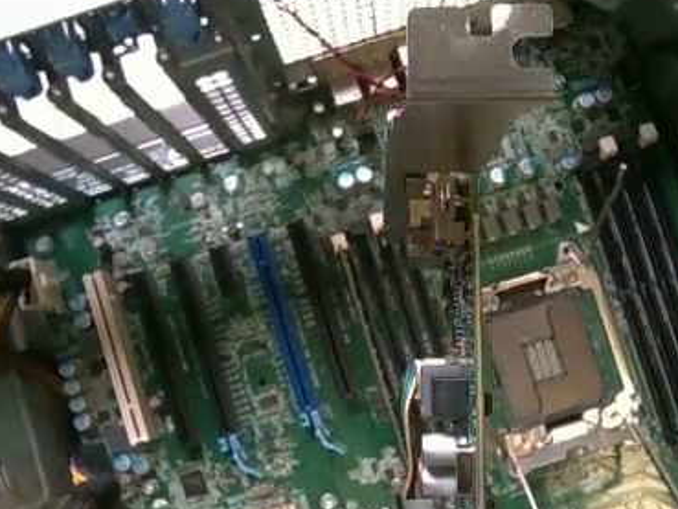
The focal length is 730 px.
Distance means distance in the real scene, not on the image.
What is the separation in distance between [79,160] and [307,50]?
11.1cm

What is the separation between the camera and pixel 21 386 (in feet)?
1.119

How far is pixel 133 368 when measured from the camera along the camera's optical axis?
35.7 cm

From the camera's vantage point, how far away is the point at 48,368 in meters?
0.362

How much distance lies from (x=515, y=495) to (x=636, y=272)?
12.3 cm

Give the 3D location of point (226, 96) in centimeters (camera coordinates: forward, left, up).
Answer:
(30.2, 4.5, 6.3)

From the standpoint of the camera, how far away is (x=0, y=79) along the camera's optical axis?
0.840 ft

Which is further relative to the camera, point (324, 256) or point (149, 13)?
point (324, 256)

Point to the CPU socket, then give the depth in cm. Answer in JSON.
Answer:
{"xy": [552, 357], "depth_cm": 34.6}

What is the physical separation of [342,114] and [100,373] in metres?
0.179

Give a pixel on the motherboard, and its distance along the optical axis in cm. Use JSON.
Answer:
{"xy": [339, 476], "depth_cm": 34.7}

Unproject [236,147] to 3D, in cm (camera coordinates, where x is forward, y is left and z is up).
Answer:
(36.4, 5.0, 5.2)

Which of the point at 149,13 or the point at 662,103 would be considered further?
the point at 662,103

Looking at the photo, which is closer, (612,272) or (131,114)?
(131,114)

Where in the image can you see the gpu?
[447, 421]

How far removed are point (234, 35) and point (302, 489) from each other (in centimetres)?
20.9

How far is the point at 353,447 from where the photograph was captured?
34.8cm

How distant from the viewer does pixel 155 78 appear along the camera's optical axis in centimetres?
27.4

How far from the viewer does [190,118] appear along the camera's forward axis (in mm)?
315

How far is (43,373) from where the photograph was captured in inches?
14.10
